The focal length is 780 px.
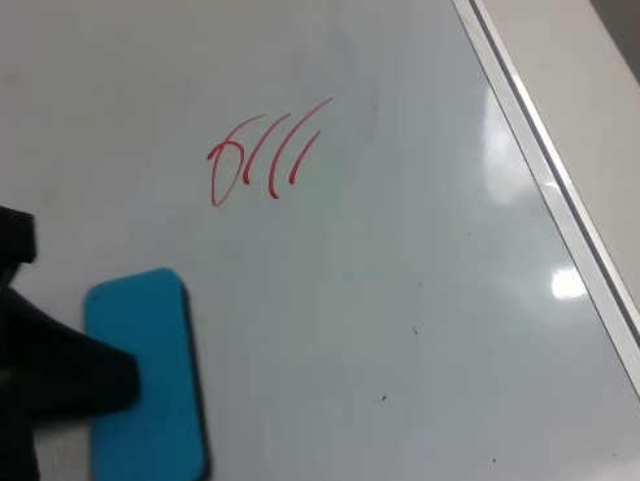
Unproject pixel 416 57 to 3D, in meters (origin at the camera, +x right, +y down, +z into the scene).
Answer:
(0.063, -0.120, 0.515)

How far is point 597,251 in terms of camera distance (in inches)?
15.97

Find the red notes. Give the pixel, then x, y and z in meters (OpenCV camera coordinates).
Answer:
[268, 157], at (-0.032, -0.051, 0.481)

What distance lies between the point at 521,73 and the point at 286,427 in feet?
0.881

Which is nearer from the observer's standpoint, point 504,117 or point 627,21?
point 504,117

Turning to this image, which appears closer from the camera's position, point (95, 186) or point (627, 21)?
point (95, 186)

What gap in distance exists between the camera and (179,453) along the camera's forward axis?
1.193 ft

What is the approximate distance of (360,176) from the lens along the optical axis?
460 millimetres

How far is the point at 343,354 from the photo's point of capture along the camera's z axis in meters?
0.389

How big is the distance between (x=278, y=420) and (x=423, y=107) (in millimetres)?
220

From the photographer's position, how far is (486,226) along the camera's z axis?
423 millimetres

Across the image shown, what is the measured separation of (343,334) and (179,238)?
0.390ft

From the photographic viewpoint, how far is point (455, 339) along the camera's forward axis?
0.384 m

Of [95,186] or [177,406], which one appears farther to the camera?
[95,186]

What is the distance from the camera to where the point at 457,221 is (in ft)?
1.407

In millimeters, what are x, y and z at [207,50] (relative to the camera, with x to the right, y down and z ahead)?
(-79, -133, 554)

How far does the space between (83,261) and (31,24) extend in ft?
0.808

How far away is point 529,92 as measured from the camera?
0.480 meters
